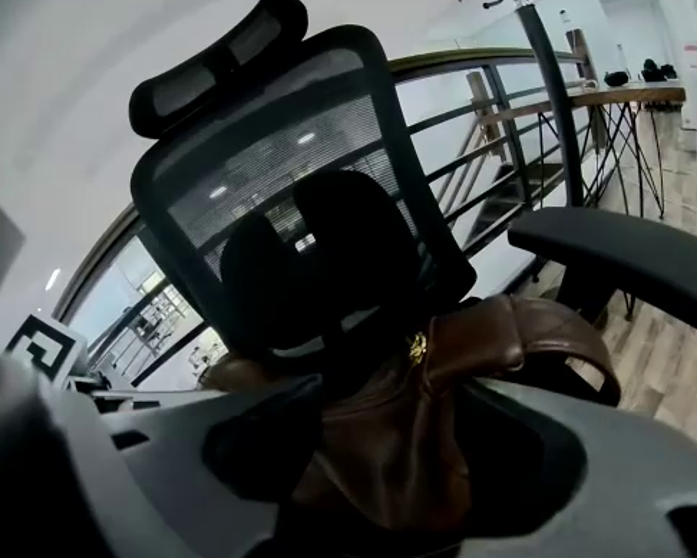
Question: In this picture, how far from the camera is point <218, 152>? Report lengths in metres.
Answer: I'd estimate 0.309 m.

Question: In this picture, how far from the camera is point <243, 148>? Report lengths in metres.
Answer: I'd estimate 0.306 m.

Question: In this picture, how far from the camera is point <241, 118>? Report lengths in metres.
Answer: I'd estimate 0.294 m.

Question: In this picture, how far from the camera is point <343, 128>? Report lengths in metres.
Answer: I'd estimate 0.288 m.

Question: In this picture, how far from the camera is point <369, 313>? Report lengths in metres.
Answer: I'd estimate 0.362 m.

Question: In this picture, how far from the camera is point <225, 330>? Report lengths in metres.
Answer: I'd estimate 0.352 m.

Question: Find the distance between point <369, 313> and point <343, 128>. Report lengths in metres.
Answer: Somewhere around 0.300 m.

Question: Tell me if point <238, 333> is nearer to the camera than 0.81 m.
Answer: Yep

